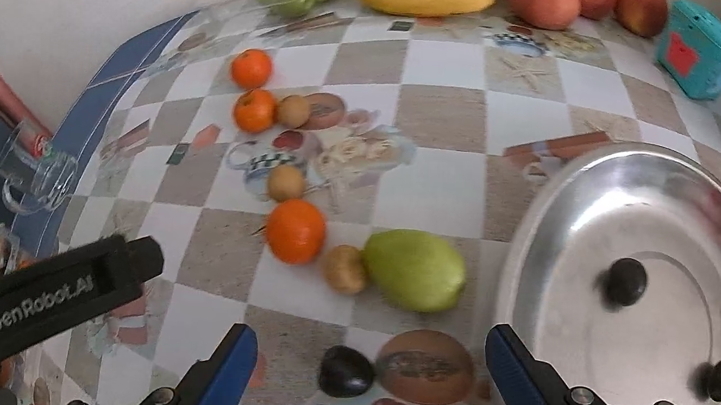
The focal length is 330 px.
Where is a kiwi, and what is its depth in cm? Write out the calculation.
Location: (344, 269)
Edge pixels: (337, 246), (350, 295)
Apparent span = √((350 − 337)² + (295 − 246)²) = 51 px
Actual span ≈ 2.6 cm
Depth = focal length × actual span ÷ apparent span = 330 × 2.6 ÷ 51 = 16.8 cm
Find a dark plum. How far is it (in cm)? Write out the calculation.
Location: (346, 371)
Edge pixels: (319, 365), (374, 383)
Apparent span = √((374 − 319)² + (383 − 365)²) = 58 px
Actual span ≈ 2.7 cm
Depth = focal length × actual span ÷ apparent span = 330 × 2.7 ÷ 58 = 15.4 cm
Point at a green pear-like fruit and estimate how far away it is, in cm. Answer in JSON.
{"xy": [414, 271], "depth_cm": 15.0}
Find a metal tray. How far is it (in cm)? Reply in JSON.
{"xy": [588, 203], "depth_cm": 16.7}
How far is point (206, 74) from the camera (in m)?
0.30
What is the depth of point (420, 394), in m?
0.16
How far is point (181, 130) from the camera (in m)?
0.28
